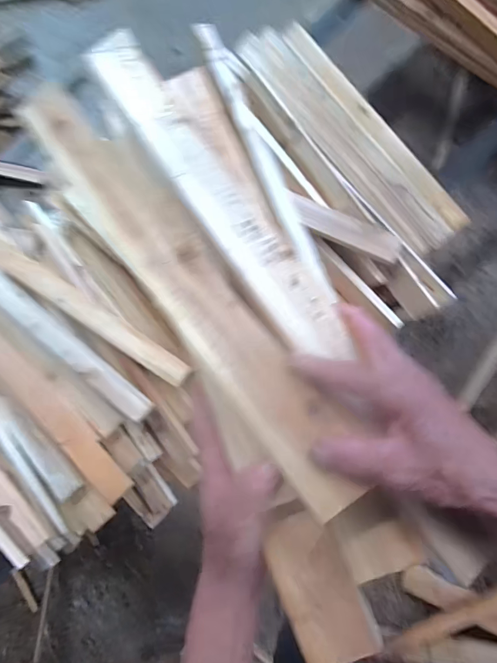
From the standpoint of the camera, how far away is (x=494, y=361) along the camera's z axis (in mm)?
829

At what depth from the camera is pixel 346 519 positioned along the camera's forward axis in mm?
271

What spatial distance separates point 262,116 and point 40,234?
0.435m

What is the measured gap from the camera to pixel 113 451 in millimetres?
629

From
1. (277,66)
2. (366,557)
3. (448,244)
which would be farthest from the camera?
(448,244)

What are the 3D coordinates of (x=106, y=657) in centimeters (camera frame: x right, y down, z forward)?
(-34.2, 78.7, 93.3)

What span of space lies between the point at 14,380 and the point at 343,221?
1.960 feet

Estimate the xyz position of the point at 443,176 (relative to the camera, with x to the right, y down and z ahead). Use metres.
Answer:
(0.417, -0.332, 0.826)

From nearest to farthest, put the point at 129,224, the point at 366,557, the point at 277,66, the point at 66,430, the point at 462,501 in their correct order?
the point at 462,501 → the point at 366,557 → the point at 129,224 → the point at 66,430 → the point at 277,66

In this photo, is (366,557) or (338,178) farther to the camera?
(338,178)

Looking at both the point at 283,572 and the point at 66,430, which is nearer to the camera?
the point at 283,572

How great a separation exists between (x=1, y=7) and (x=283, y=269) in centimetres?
125.7

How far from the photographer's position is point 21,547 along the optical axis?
63.0 cm

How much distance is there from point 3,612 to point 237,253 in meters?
1.169

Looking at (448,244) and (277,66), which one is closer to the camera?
(277,66)

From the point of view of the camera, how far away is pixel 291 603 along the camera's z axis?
27.2 cm

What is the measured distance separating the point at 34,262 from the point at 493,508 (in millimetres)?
743

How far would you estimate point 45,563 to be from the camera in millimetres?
649

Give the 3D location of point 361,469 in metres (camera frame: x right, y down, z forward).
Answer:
(0.067, 0.082, 0.229)

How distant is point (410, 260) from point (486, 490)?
0.459 metres

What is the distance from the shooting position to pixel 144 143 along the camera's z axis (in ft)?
1.034

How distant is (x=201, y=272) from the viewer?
0.309 meters

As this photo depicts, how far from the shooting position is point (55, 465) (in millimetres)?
602
